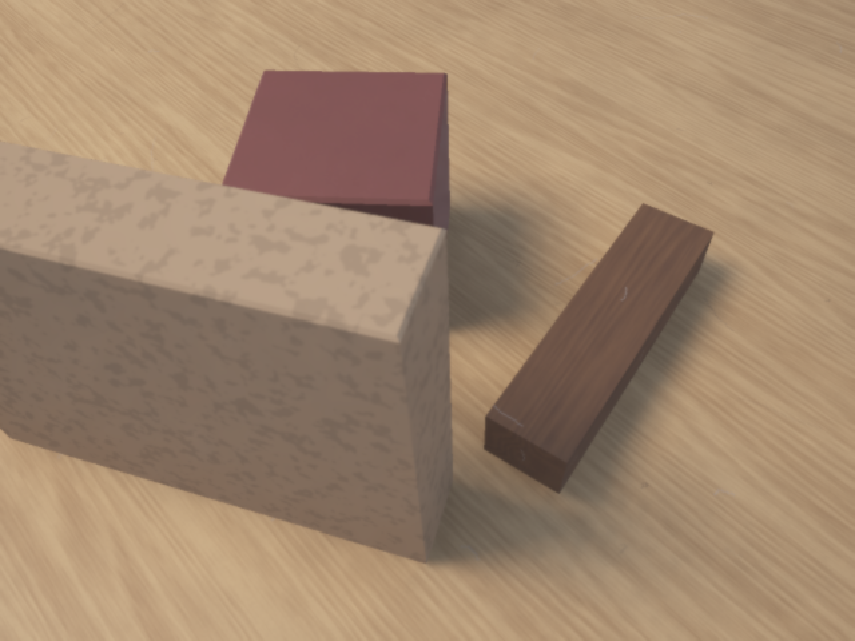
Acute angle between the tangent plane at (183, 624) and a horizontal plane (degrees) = 0
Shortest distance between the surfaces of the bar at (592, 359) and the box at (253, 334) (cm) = 1.4
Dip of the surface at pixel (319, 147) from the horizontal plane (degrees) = 0
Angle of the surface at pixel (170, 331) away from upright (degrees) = 0
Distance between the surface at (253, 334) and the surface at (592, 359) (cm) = 11.9
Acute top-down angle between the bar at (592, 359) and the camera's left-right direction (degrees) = 55
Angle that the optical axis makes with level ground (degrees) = 53
